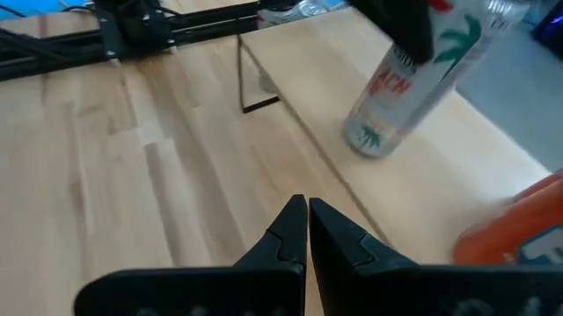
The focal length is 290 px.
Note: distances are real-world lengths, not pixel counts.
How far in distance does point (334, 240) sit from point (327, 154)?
212 mm

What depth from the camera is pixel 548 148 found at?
1.612 m

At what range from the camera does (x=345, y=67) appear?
350 mm

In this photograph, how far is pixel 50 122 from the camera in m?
0.446

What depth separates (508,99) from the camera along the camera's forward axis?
1823 mm

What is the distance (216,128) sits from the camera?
467 millimetres

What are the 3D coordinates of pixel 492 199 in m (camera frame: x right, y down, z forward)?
(0.190, 0.039, 0.263)

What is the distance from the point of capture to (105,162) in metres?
0.416

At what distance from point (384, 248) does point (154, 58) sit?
0.594 meters

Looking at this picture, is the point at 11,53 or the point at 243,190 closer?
the point at 243,190

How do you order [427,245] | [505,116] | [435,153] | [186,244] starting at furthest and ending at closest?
[505,116] → [186,244] → [435,153] → [427,245]

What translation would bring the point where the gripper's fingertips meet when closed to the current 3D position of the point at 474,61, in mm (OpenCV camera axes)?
(108, -80, 69)

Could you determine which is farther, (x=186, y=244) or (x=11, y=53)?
(x=11, y=53)

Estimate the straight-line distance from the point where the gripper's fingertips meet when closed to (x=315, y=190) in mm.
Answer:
315

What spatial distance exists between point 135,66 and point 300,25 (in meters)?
0.334

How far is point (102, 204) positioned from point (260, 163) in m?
0.223

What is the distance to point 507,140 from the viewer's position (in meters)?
0.306

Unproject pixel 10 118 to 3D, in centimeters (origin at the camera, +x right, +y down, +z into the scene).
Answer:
(-43.5, -6.2, 44.4)

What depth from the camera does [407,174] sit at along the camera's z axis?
272mm

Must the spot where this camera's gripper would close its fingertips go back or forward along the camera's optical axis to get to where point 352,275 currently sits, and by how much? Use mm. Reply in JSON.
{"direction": "back", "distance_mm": 51}

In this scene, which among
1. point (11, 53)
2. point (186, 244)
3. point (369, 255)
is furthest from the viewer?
point (11, 53)

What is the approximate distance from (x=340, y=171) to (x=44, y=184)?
15.94 inches

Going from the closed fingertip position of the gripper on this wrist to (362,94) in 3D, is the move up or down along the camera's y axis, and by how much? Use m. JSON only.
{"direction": "up", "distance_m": 0.074}

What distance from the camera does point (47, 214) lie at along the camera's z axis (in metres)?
0.367

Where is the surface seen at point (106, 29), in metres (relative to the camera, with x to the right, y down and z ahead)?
(-0.342, -0.244, 0.536)

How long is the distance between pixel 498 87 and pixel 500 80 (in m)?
0.087

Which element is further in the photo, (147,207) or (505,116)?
(505,116)
